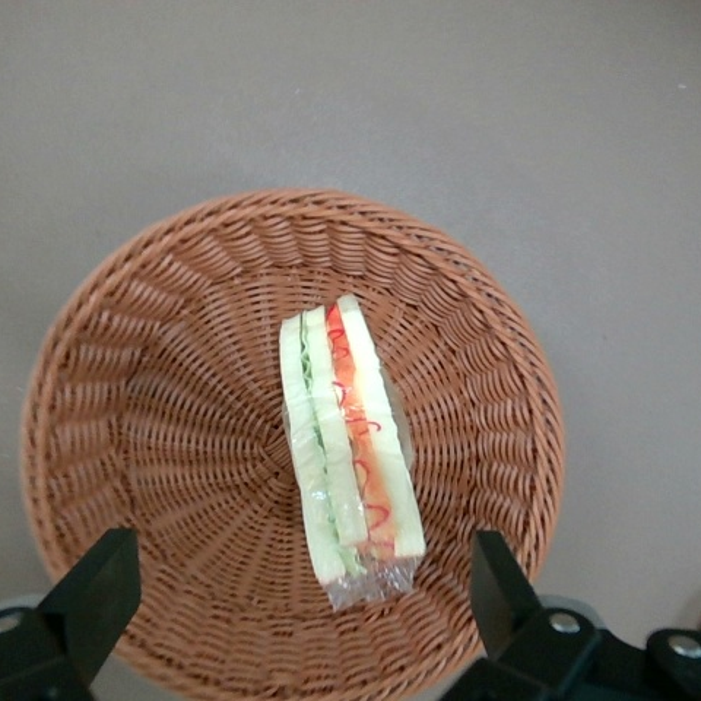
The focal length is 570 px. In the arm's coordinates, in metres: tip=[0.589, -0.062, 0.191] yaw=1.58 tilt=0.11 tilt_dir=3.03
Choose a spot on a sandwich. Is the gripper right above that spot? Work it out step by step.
Sandwich: at (349, 446)
Spot straight below the gripper: (320, 465)
Error right in the image ≈ 0.013 m
Error up in the image ≈ 0.007 m
Image right, in the arm's axes = (cos(yaw), sin(yaw)) = (cos(1.58), sin(1.58)) = (-0.009, 1.000)
Image up, in the arm's axes = (-sin(yaw), cos(yaw)) = (-1.000, -0.009)
Move = error right · image right + error up · image up = 0.013 · (-0.009, 1.000) + 0.007 · (-1.000, -0.009) = (-0.007, 0.013) m
Goal = tip + move = (0.589, -0.062) + (-0.007, 0.013) = (0.582, -0.049) m
Length of the move = √((-0.007)² + 0.013²) = 0.015 m
Lined up (within 0.02 m)? 0.015 < 0.02, so yes
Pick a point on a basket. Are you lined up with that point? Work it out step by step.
Basket: at (158, 440)
Spot straight below the gripper: (320, 465)
Error right in the image ≈ -0.102 m
Error up in the image ≈ -0.007 m (measured in the arm's xy plane; from this camera angle, the point appears above the landing spot)
Image right, in the arm's axes = (cos(yaw), sin(yaw)) = (cos(1.58), sin(1.58)) = (-0.009, 1.000)
Image up, in the arm's axes = (-sin(yaw), cos(yaw)) = (-1.000, -0.009)
Move = error right · image right + error up · image up = -0.102 · (-0.009, 1.000) + (-0.007) · (-1.000, -0.009) = (0.008, -0.102) m
Goal = tip + move = (0.589, -0.062) + (0.008, -0.102) = (0.597, -0.164) m
Length of the move = √(0.008² + (-0.102)²) = 0.102 m
Lined up (within 0.02 m)? 0.102 ≥ 0.02, so no
